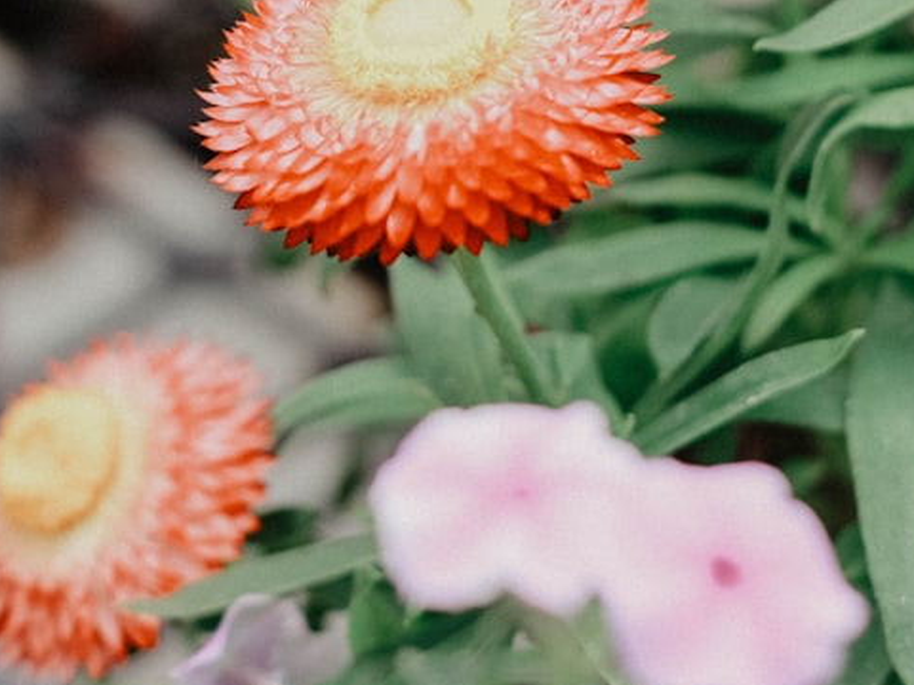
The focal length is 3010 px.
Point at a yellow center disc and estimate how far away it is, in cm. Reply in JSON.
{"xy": [419, 33], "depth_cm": 32.4}
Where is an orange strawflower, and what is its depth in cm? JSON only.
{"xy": [429, 88], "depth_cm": 32.0}
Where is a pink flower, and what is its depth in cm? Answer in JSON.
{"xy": [503, 507], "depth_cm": 27.4}
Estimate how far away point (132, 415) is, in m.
0.396
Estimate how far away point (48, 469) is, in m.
0.388
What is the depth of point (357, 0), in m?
0.332
